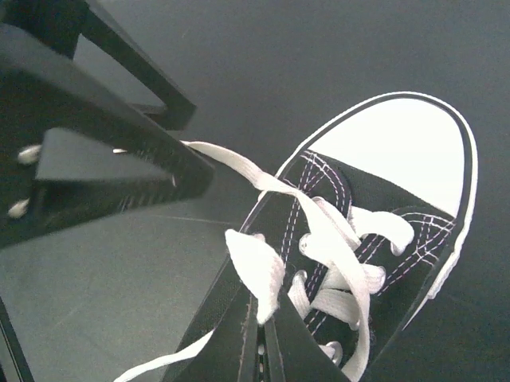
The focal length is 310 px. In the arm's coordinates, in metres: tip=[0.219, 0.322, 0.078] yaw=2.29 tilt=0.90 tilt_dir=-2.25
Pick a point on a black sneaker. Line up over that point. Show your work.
Black sneaker: pixel (398, 151)
Going straight down, the gripper lands at: (260, 300)
Error right in the picture ≈ 0.055 m
Error up in the picture ≈ 0.063 m
Picture right, in the arm's axes = (cos(yaw), sin(yaw)) = (cos(2.29), sin(2.29)) = (-0.659, 0.752)
Picture up, in the arm's axes = (-sin(yaw), cos(yaw)) = (-0.752, -0.659)
Move = error right × picture right + error up × picture up = 0.055 × (-0.659, 0.752) + 0.063 × (-0.752, -0.659) = (-0.084, 0.000) m
New position = tip + move = (0.219, 0.322) + (-0.084, 0.000) = (0.135, 0.322) m
Length of the move = √((-0.084)² + 0.000²) = 0.084 m
Already lined up (within 0.02 m)? 0.084 ≥ 0.02, so no
